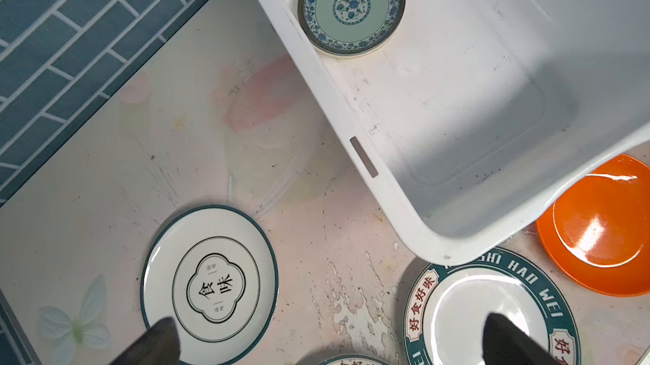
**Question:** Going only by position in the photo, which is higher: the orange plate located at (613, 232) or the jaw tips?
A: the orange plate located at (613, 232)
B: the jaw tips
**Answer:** A

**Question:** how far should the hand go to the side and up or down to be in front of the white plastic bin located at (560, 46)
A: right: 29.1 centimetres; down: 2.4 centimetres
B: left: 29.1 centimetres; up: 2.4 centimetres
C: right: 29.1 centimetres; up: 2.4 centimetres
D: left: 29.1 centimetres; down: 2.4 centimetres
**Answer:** C

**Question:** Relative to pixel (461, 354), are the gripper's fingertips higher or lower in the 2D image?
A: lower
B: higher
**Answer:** B

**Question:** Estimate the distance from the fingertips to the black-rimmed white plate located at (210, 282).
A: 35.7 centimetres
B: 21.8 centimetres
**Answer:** A

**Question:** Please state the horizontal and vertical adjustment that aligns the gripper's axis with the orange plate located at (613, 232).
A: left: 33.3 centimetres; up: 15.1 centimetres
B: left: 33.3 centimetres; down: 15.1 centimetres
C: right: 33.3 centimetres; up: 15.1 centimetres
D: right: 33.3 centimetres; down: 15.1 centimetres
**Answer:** D

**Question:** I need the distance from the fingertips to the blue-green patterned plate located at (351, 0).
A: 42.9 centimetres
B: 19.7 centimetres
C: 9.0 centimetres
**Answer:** A

